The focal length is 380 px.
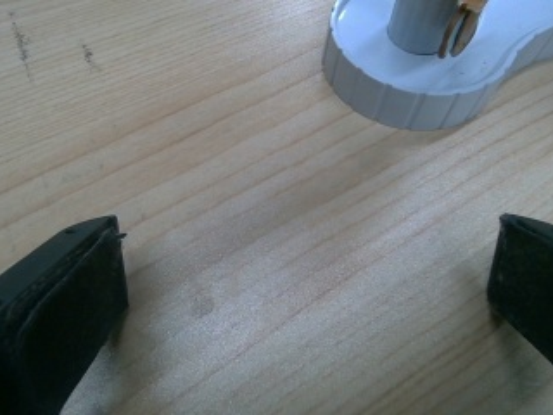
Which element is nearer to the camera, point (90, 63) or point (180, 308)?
point (180, 308)

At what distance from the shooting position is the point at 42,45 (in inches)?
5.31

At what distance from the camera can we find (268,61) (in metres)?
0.132

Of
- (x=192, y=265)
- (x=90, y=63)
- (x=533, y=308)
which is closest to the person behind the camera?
(x=533, y=308)

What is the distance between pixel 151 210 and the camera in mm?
106

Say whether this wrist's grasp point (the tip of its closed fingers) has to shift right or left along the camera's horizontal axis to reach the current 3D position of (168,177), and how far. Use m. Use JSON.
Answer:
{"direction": "left", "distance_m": 0.039}

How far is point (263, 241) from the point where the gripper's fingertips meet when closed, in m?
0.016

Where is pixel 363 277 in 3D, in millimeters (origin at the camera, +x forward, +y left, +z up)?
(98, -23, -18)

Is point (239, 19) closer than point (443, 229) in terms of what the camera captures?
No

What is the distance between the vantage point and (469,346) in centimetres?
9.0

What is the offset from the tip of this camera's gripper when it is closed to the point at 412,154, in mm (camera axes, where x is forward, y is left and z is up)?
(2, -35, 24)

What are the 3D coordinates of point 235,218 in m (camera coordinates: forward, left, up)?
(0.105, 0.011, -0.003)

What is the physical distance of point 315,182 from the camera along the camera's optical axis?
111 millimetres

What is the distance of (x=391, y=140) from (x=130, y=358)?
95mm

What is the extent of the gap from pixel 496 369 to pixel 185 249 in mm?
81

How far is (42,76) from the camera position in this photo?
0.420 feet

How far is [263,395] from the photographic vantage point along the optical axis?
3.35 inches

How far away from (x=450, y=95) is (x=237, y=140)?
6.3 cm

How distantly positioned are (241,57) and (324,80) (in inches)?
1.21

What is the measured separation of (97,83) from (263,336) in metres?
0.101

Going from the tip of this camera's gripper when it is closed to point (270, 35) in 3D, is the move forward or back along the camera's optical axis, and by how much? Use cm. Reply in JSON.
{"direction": "forward", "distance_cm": 2.5}

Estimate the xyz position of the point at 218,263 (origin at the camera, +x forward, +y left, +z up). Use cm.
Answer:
(9.9, 1.5, -1.5)

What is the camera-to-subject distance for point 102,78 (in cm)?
12.8

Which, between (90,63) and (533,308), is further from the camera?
(90,63)

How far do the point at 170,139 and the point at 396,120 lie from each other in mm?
71

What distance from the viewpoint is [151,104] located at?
12.3cm

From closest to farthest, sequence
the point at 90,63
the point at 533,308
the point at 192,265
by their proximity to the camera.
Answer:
the point at 533,308, the point at 192,265, the point at 90,63
